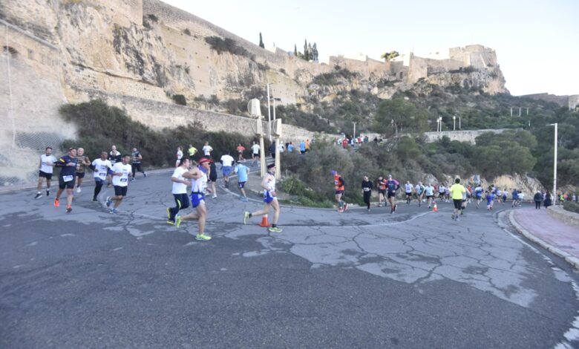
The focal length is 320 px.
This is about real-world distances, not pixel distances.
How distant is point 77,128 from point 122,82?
488 inches

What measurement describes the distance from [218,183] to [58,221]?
850cm

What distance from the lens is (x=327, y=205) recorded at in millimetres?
15430

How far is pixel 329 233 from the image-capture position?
8.00m

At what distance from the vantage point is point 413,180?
30.6m

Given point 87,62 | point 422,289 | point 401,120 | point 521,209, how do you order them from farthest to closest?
point 401,120 > point 87,62 > point 521,209 > point 422,289

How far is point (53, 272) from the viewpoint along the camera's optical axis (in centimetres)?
460

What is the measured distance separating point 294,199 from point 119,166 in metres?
8.20

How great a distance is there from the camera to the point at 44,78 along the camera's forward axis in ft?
61.8

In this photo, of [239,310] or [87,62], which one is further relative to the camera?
[87,62]

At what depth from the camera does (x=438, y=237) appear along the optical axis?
29.3 feet

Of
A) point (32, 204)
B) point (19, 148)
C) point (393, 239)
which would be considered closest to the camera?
point (393, 239)

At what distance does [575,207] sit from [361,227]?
18.5 meters

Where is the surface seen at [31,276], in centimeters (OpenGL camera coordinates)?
(-356, -141, -443)

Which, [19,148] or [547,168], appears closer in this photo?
[19,148]

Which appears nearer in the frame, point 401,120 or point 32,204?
point 32,204

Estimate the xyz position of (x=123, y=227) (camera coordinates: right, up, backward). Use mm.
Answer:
(-3785, -1211, -7316)

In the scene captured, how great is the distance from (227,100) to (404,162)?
25.5 m

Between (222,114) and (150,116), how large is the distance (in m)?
7.78

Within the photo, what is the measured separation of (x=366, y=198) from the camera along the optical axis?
14.6 m

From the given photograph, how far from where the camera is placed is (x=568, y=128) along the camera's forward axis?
54594 millimetres

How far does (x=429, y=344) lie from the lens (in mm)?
3160

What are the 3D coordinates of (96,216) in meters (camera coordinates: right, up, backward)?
(-5.05, -1.10, -8.38)
